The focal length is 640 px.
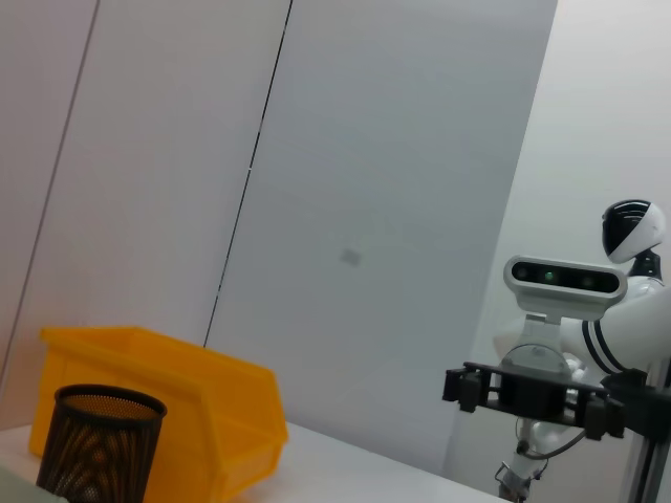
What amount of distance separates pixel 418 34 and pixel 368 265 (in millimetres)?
359

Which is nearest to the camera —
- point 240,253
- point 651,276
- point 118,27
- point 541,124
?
point 118,27

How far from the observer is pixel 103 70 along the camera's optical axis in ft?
2.21

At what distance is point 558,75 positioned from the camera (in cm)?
240.4

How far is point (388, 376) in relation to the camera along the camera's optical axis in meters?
0.93

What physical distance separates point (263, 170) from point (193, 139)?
0.585 ft

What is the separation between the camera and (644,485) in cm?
185.9

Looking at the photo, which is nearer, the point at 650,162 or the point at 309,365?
the point at 309,365

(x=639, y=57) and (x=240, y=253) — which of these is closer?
(x=240, y=253)

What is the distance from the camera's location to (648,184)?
225.4cm

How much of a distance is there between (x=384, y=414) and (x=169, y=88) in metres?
0.54

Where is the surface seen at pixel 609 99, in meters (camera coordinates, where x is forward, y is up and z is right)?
(2.334, 0.563, 1.017)

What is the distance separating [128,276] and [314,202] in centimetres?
32.0

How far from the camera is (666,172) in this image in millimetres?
2243

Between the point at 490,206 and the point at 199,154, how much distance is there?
16.42 inches

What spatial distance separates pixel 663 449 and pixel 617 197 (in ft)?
2.90

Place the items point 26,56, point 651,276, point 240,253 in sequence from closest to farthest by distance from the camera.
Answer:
point 26,56 → point 240,253 → point 651,276

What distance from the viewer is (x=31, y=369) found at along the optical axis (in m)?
0.67

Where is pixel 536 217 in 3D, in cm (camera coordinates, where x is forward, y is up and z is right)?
(236.4, 13.6, 76.5)

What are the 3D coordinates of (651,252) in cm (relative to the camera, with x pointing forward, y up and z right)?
(201.6, 0.7, 101.0)

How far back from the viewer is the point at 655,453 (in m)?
1.85

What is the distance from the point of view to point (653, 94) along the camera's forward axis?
2.29 meters

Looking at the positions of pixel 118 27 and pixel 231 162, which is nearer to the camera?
pixel 118 27
